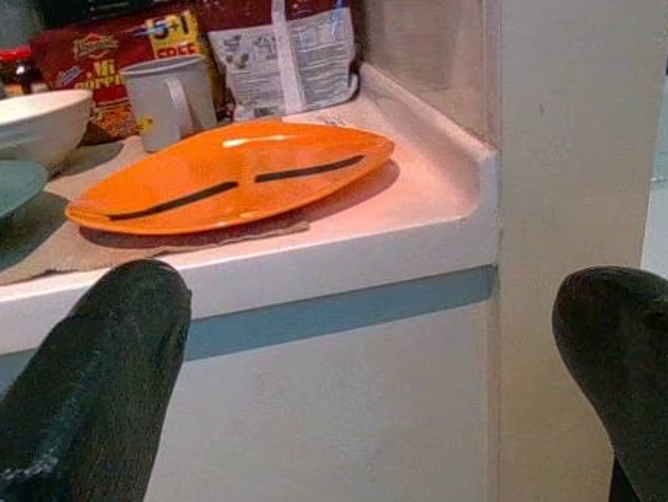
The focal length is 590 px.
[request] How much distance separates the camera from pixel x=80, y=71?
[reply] Roughly 24.1 in from the viewpoint.
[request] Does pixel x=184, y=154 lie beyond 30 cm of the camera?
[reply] yes
